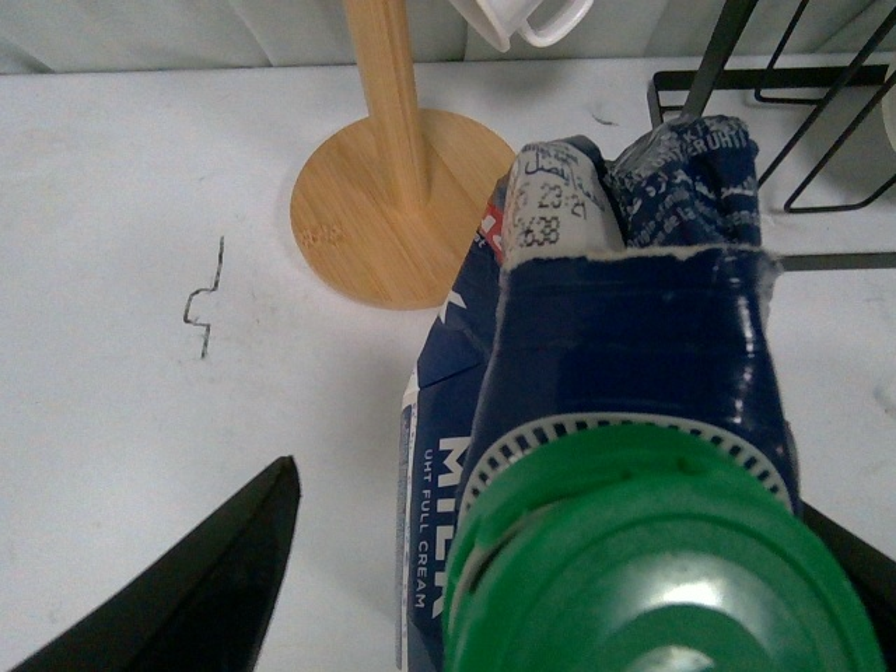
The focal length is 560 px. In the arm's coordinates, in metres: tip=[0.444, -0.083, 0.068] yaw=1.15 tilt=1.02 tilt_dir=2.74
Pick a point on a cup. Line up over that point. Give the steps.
Cup: at (496, 20)
Where the gripper would land: (497, 462)
Gap right in the picture ≈ 0.005 m
Gap up in the picture ≈ 0.159 m
Picture right, in the arm's axes = (cos(yaw), sin(yaw)) = (cos(1.15), sin(1.15)) = (0.408, 0.913)
Picture up, in the arm's axes = (-sin(yaw), cos(yaw)) = (-0.913, 0.408)
Move = gap right · picture right + gap up · picture up = 0.005 · (0.408, 0.913) + 0.159 · (-0.913, 0.408) = (-0.143, 0.069) m
Target = tip + move = (0.444, -0.083) + (-0.143, 0.069) = (0.301, -0.014) m
Length of the move = √((-0.143)² + 0.069²) = 0.159 m
Lined up already (within 0.02 m)? 0.159 ≥ 0.02, so no
